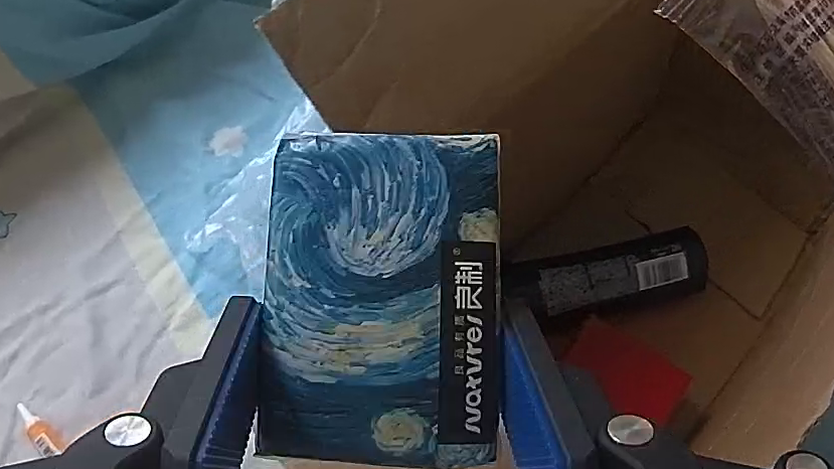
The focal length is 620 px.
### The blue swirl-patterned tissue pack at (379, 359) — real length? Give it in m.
That's around 0.062 metres.

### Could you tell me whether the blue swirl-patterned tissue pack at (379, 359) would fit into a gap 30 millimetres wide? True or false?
false

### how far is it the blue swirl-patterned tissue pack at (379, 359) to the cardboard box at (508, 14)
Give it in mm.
179 millimetres

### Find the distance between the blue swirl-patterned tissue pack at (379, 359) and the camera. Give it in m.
Looks like 0.106 metres.

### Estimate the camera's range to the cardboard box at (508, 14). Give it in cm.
I'd estimate 24.8 centimetres.

